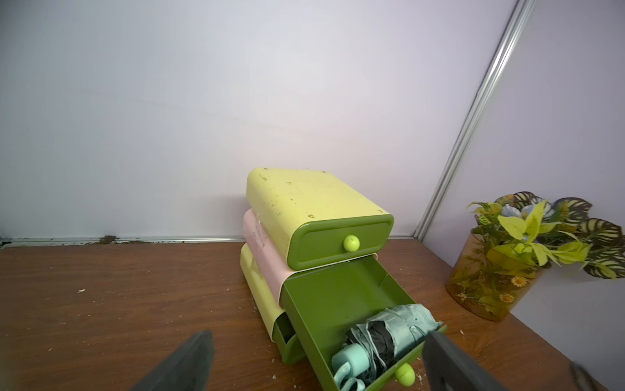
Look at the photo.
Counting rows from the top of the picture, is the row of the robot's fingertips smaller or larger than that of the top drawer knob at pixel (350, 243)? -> The row number is larger for the robot's fingertips.
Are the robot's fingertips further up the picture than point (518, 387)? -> Yes.
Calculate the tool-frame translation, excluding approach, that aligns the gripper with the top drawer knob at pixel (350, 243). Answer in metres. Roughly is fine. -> The gripper should go 0.05 m right and 0.09 m down.
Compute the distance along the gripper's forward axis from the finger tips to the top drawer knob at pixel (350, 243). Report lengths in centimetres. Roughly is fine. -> I'd say 20 cm.
